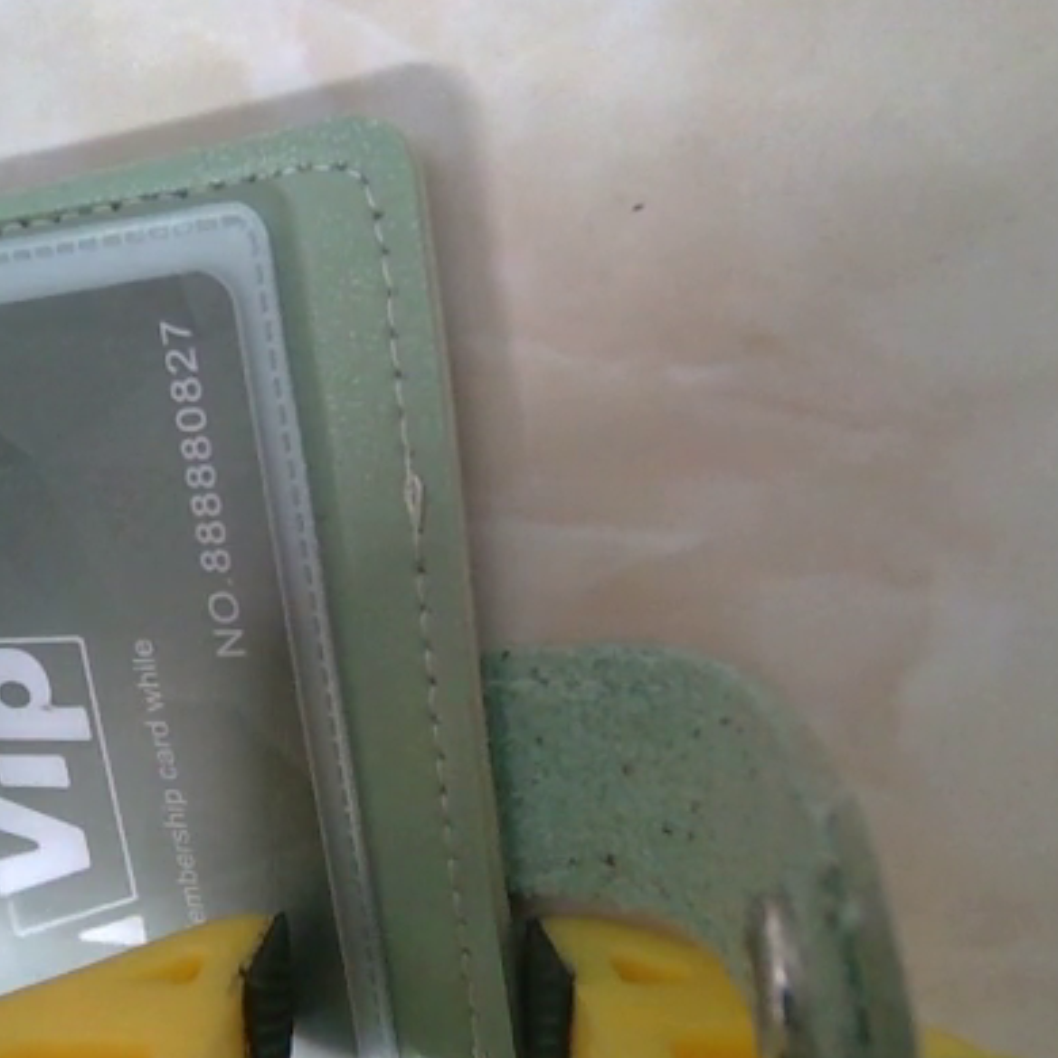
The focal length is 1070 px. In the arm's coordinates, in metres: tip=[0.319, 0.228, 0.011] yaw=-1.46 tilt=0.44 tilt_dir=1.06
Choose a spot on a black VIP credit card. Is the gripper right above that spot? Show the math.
Black VIP credit card: at (9, 497)
Where the gripper would land: (411, 965)
Error right in the image ≈ -0.032 m
Error up in the image ≈ 0.041 m
Image right, in the arm's axes = (cos(yaw), sin(yaw)) = (cos(-1.46), sin(-1.46)) = (0.111, -0.994)
Image up, in the arm's axes = (-sin(yaw), cos(yaw)) = (0.994, 0.111)
Move = error right × image right + error up × image up = -0.032 × (0.111, -0.994) + 0.041 × (0.994, 0.111) = (0.037, 0.036) m
New position = tip + move = (0.319, 0.228) + (0.037, 0.036) = (0.356, 0.264) m
Length of the move = √(0.037² + 0.036²) = 0.052 m
Lined up (within 0.02 m)? 0.052 ≥ 0.02, so no
